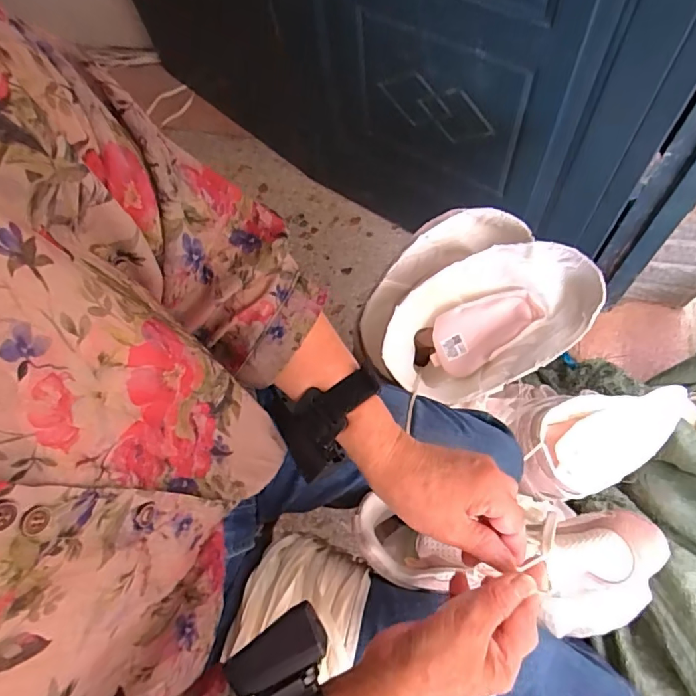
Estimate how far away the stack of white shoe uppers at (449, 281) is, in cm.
56.3
